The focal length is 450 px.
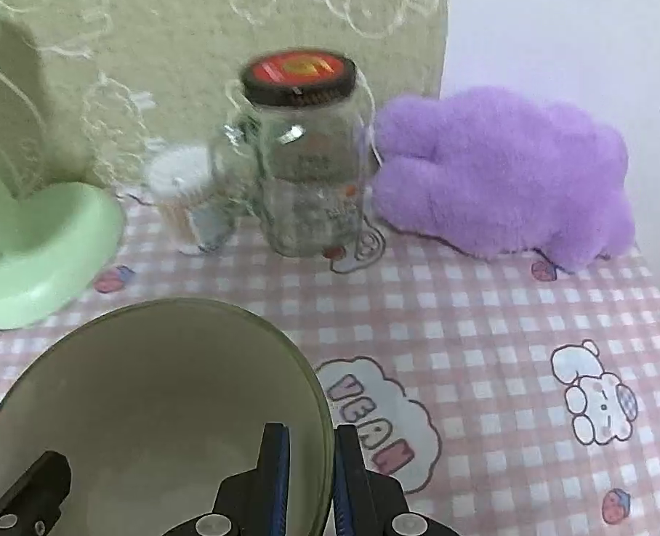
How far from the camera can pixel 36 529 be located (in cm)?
9.7

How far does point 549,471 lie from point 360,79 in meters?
0.317

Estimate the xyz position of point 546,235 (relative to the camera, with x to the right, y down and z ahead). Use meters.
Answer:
(0.165, -0.028, 0.314)

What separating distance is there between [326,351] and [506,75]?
269 millimetres

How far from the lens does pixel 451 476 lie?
0.228m

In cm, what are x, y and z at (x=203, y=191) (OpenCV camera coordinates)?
(-8.8, -5.5, 30.4)

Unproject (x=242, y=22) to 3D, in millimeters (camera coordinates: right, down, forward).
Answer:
(-64, -193, 306)

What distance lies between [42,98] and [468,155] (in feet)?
1.225

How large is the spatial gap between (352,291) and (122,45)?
0.276 m

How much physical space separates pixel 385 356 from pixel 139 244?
0.223 metres

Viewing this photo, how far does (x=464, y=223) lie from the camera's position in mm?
316

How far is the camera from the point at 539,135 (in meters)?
0.292

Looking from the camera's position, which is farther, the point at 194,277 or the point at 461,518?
the point at 194,277

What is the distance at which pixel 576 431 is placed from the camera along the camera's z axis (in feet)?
0.792

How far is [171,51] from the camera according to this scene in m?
0.320

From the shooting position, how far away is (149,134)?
1.242 ft

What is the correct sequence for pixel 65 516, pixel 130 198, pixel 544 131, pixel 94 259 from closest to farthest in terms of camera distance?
pixel 65 516, pixel 544 131, pixel 94 259, pixel 130 198

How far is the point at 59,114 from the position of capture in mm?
350

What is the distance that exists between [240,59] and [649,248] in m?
0.504

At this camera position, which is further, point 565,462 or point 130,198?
point 130,198

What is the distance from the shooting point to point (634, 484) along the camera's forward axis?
0.703ft

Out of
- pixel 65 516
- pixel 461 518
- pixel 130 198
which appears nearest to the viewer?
pixel 65 516

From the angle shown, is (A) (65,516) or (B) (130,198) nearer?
(A) (65,516)
